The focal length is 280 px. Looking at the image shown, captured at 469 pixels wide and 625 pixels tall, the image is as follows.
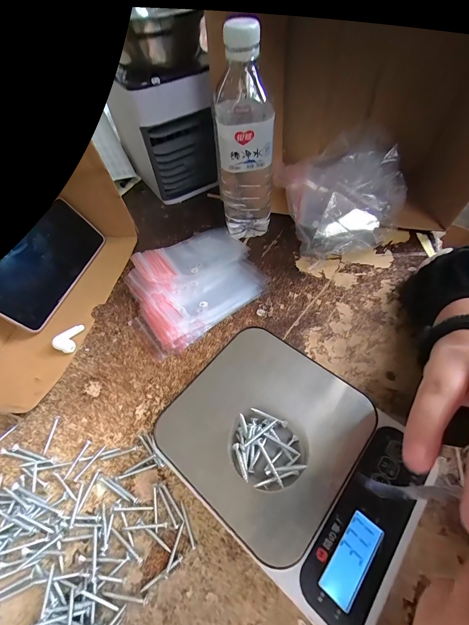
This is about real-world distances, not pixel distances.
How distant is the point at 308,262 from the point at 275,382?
183 mm

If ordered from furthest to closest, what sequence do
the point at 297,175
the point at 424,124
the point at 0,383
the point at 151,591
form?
1. the point at 297,175
2. the point at 424,124
3. the point at 0,383
4. the point at 151,591

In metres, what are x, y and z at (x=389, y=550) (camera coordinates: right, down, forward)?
(0.104, 0.159, 0.190)

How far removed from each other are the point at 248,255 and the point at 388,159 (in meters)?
0.242

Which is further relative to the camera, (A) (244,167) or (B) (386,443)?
(A) (244,167)

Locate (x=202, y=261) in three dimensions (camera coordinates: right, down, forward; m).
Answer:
(-0.042, -0.068, 0.376)

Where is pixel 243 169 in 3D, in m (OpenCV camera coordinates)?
(0.010, -0.162, 0.321)

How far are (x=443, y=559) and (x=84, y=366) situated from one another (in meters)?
0.345

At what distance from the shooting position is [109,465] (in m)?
0.250

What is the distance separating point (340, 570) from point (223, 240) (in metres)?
0.358

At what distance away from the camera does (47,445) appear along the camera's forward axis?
26.2 centimetres

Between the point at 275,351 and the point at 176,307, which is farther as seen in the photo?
the point at 176,307

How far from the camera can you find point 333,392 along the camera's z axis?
24.2 cm

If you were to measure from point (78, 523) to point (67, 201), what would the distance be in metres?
0.362

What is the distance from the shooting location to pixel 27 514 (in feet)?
0.739

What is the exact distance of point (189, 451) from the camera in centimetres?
22.2

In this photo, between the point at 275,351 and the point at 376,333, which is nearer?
the point at 275,351

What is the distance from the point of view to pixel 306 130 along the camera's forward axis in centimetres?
50.4

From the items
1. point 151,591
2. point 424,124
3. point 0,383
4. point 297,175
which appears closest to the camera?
point 151,591

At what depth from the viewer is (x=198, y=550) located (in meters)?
0.212

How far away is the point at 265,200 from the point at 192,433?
294mm

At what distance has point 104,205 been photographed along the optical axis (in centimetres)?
37.7

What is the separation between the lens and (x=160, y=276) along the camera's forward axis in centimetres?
34.3
